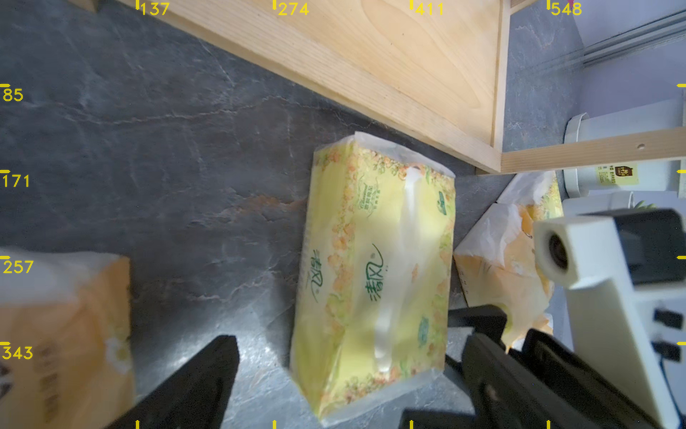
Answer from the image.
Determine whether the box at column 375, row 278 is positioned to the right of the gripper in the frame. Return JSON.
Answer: {"answer": true}
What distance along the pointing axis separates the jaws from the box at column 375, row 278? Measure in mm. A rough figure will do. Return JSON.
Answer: {"answer_mm": 35}
